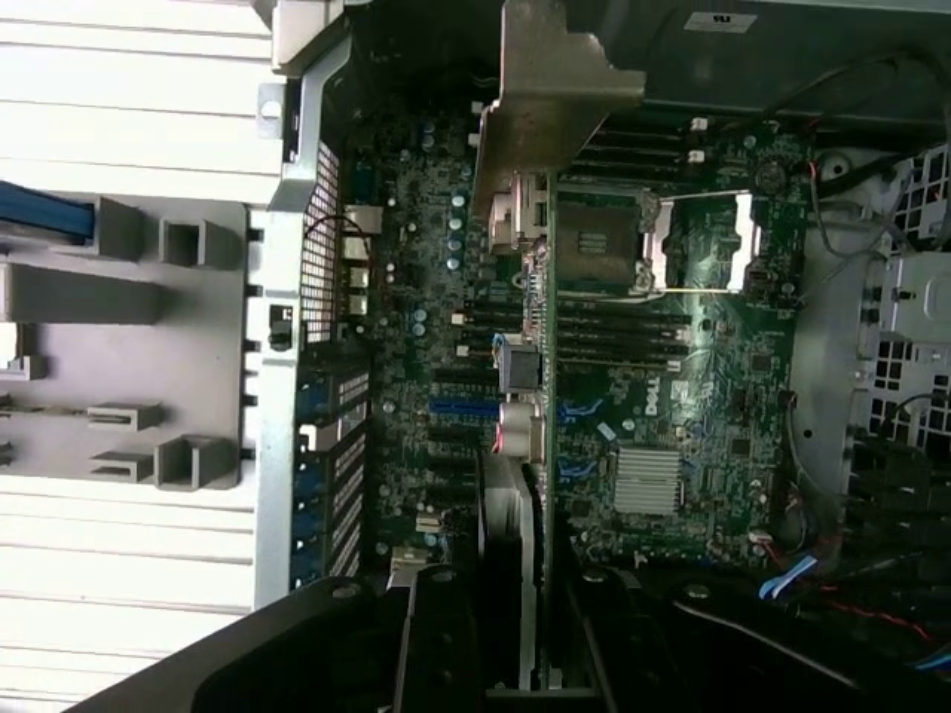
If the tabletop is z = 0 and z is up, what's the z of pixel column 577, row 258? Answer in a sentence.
Relative to the tabletop, the height of pixel column 577, row 258 is 0.016 m.
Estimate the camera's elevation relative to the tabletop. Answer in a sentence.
The camera is 0.417 m above the tabletop.
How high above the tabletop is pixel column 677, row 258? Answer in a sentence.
Measured up from the tabletop, pixel column 677, row 258 is at 0.018 m.
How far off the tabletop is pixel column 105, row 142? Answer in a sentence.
Pixel column 105, row 142 is 0.000 m above the tabletop.
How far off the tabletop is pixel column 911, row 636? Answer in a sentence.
Relative to the tabletop, the height of pixel column 911, row 636 is 0.071 m.
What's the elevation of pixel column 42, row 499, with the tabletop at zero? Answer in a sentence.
Relative to the tabletop, the height of pixel column 42, row 499 is 0.000 m.
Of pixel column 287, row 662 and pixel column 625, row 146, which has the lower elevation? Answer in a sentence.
The one that's lower is pixel column 625, row 146.
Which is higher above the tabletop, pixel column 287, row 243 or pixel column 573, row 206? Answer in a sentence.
Of pixel column 287, row 243 and pixel column 573, row 206, pixel column 287, row 243 is higher.
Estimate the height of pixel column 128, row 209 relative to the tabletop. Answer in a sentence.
Relative to the tabletop, the height of pixel column 128, row 209 is 0.018 m.
